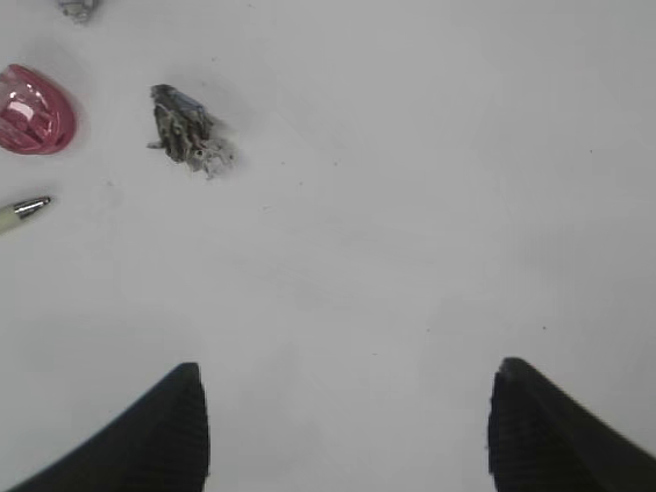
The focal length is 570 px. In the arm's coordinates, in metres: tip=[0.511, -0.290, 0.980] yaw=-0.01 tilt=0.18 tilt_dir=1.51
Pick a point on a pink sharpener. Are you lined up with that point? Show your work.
Pink sharpener: pixel (26, 113)
Going straight down, the gripper lands at: (336, 216)
Gap right in the image ≈ -0.150 m
Gap up in the image ≈ 0.052 m
Image right, in the arm's axes = (cos(yaw), sin(yaw)) = (cos(-0.01), sin(-0.01)) = (1.000, -0.010)
Image up, in the arm's axes = (-sin(yaw), cos(yaw)) = (0.010, 1.000)
Move = gap right × image right + gap up × image up = -0.150 × (1.000, -0.010) + 0.052 × (0.010, 1.000) = (-0.149, 0.053) m
Target = tip + move = (0.511, -0.290) + (-0.149, 0.053) = (0.362, -0.237) m
Length of the move = √((-0.149)² + 0.053²) = 0.158 m
Lined up (within 0.02 m)? 0.158 ≥ 0.02, so no
